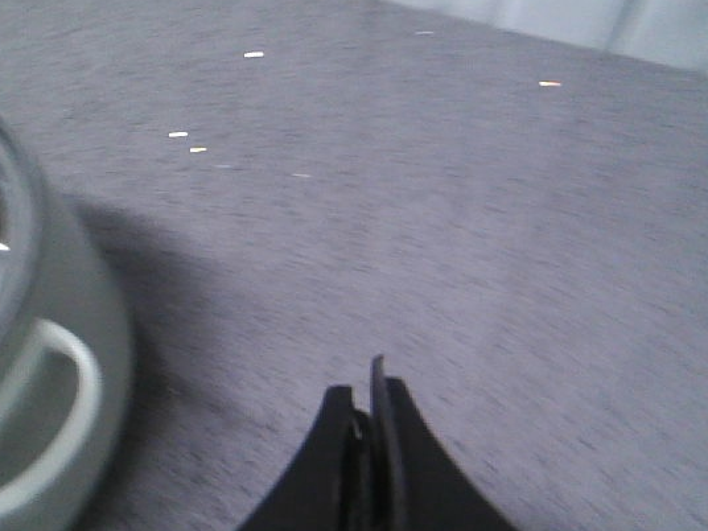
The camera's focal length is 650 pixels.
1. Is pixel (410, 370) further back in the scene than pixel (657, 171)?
No
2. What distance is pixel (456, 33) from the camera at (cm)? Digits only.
52.4
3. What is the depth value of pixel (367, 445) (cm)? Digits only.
9.7
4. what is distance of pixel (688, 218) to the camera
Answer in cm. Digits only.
41.6
